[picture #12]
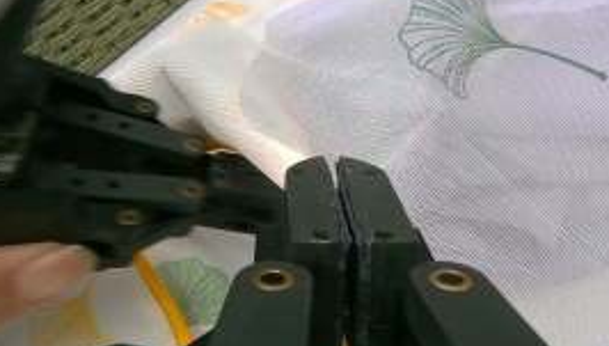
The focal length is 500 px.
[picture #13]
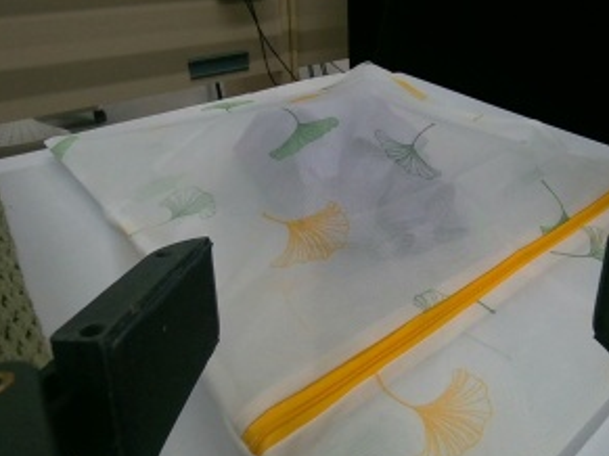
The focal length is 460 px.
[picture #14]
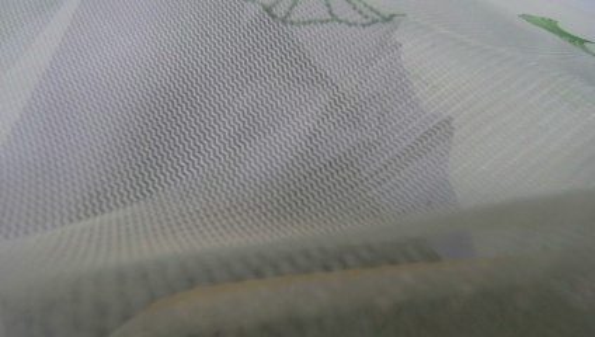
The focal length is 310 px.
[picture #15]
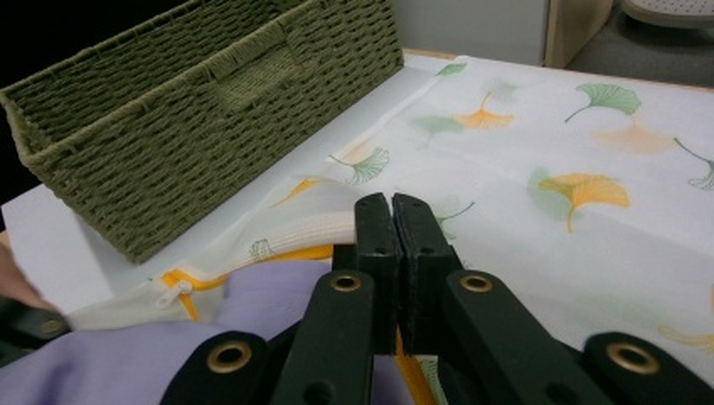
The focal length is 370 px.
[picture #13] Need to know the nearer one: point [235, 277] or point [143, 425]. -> Point [143, 425]
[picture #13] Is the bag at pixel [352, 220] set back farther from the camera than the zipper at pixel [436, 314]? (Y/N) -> Y
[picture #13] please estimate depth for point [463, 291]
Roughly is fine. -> 27 cm
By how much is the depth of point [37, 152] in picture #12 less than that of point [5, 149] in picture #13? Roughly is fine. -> 139 cm
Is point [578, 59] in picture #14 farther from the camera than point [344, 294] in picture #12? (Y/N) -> Y
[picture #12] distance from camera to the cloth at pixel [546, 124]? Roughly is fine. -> 17 cm
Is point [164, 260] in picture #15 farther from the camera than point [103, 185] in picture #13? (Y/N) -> N
